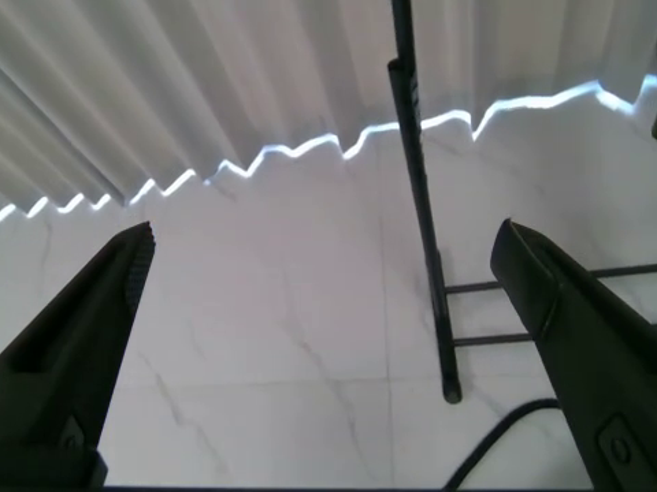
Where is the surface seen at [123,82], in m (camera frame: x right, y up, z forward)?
(-0.630, 0.505, 1.313)

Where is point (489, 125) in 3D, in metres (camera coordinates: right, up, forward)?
(0.502, 0.381, 1.449)

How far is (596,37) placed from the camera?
1324 mm

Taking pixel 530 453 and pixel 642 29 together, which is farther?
pixel 642 29

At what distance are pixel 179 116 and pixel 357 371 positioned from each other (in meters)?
0.996

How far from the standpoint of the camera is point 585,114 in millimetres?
1380

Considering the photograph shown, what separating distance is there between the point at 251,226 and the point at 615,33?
1168 mm

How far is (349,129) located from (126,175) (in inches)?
33.63

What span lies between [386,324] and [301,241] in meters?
0.382

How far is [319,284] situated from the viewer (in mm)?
1282

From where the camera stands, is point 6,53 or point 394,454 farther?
point 6,53

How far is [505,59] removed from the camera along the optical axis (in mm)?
1369

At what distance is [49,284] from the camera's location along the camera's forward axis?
60.85 inches

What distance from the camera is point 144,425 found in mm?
1158

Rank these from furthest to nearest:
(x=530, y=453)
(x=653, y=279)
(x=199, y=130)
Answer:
(x=199, y=130), (x=653, y=279), (x=530, y=453)

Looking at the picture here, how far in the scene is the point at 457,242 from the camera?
4.110 feet

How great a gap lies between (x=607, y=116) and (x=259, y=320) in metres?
1.163

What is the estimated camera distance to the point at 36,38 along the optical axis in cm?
116.1

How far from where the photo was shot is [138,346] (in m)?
1.298

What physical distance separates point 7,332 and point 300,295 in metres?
1.085

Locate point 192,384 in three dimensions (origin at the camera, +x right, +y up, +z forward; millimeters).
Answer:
(-377, -385, 1196)

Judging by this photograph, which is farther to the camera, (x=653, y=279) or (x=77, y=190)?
(x=77, y=190)

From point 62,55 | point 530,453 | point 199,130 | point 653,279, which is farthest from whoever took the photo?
point 199,130
